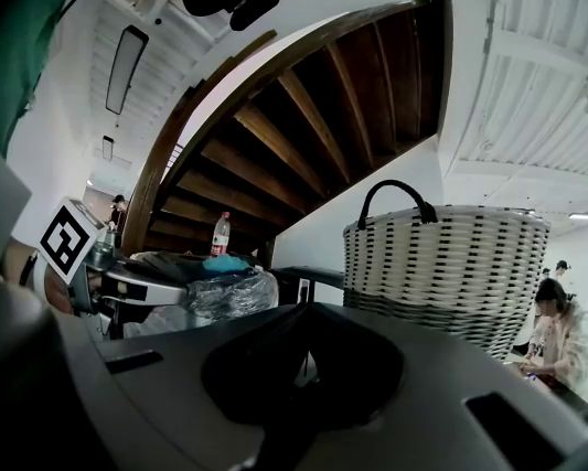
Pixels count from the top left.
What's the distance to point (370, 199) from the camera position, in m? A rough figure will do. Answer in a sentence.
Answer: The depth is 0.28 m.
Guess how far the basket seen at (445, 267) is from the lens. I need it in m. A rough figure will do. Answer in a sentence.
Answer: That's 0.16 m.
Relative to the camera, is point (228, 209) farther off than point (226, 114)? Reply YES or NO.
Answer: YES
